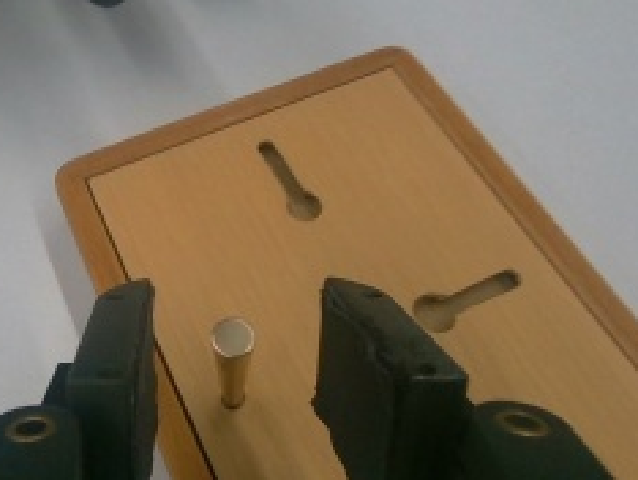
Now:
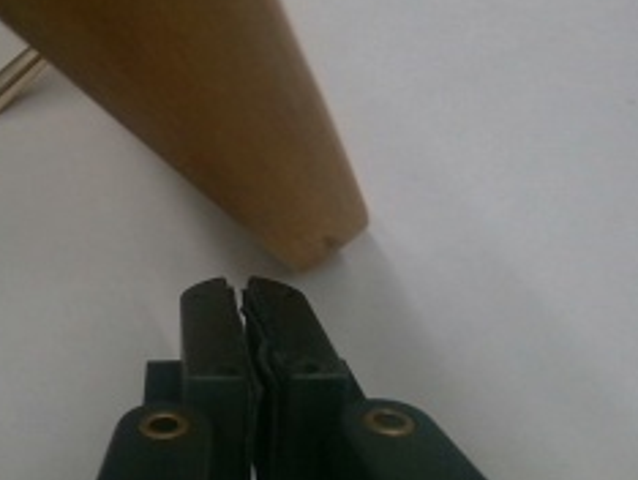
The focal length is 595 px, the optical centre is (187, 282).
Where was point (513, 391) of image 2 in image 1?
out of view
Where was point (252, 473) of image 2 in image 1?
on the gripper
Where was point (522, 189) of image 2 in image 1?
out of view
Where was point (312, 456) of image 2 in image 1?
on the gripper
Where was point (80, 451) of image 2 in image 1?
out of view
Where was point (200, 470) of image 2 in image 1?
on the gripper
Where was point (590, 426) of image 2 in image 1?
out of view
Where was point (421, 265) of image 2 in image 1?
out of view
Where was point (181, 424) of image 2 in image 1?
on the gripper
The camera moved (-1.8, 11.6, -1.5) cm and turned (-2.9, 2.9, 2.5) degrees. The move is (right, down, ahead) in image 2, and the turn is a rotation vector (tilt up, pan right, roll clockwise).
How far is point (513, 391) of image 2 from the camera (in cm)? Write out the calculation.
In image 1: out of view, so can't triangulate
Depth by eye ~ 13.3 cm
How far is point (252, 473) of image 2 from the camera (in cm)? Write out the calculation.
In image 1: it moves with the camera, so can't triangulate
Depth by eye ~ 7.9 cm
